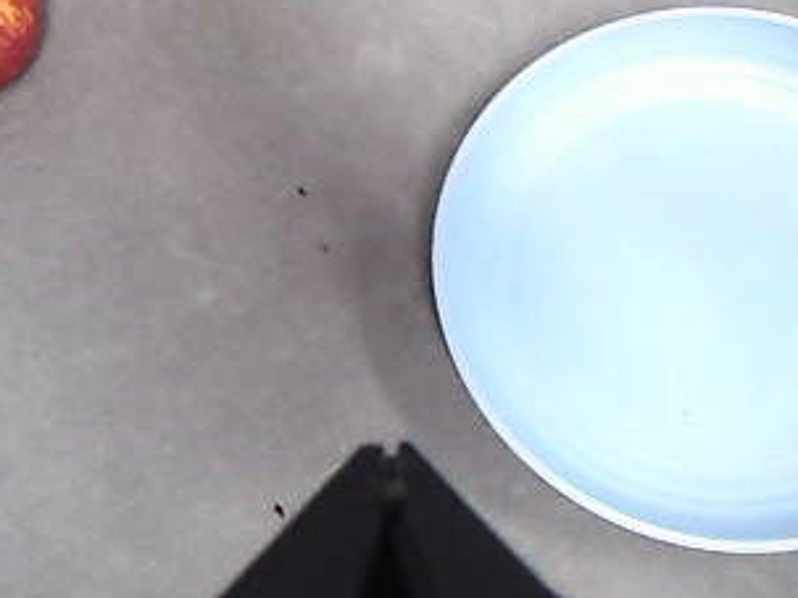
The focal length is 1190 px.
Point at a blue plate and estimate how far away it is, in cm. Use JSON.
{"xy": [725, 259], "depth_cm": 43.6}
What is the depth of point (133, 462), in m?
0.435
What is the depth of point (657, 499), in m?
0.404
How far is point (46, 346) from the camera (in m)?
0.453
